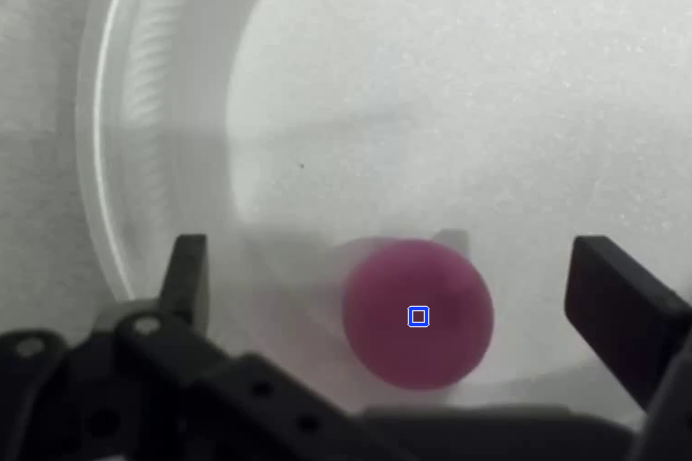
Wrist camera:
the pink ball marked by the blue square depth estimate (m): 0.190
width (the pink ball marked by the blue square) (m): 0.044
